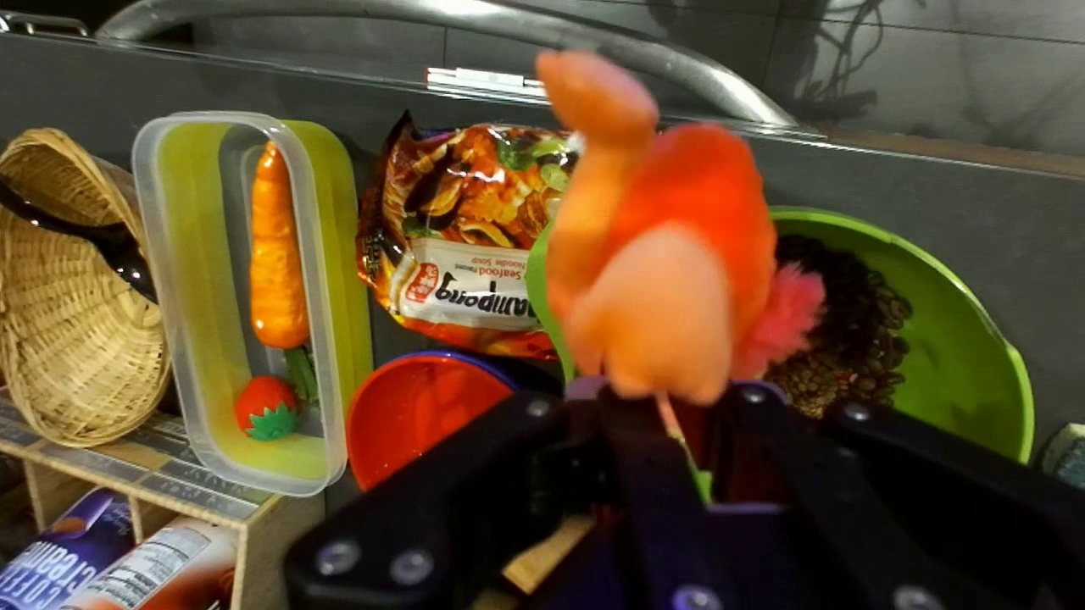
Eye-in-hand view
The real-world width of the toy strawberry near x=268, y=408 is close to 42mm.
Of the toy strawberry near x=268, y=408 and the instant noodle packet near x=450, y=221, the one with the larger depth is the toy strawberry.
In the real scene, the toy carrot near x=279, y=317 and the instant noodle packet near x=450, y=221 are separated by 139mm, point to point.
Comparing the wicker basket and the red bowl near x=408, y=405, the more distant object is the wicker basket.
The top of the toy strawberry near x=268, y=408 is 45mm above the table.
